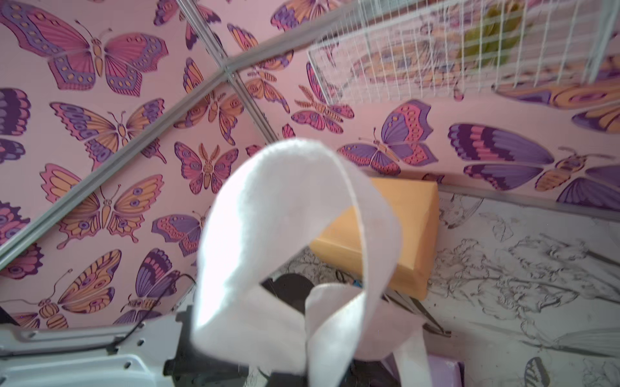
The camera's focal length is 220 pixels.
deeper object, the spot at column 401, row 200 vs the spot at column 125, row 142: the spot at column 125, row 142
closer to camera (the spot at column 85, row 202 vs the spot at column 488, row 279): the spot at column 488, row 279
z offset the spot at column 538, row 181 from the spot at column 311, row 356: 0.353 m
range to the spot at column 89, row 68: 0.529 m
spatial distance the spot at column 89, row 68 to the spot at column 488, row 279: 0.959 m
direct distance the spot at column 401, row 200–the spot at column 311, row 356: 0.381 m
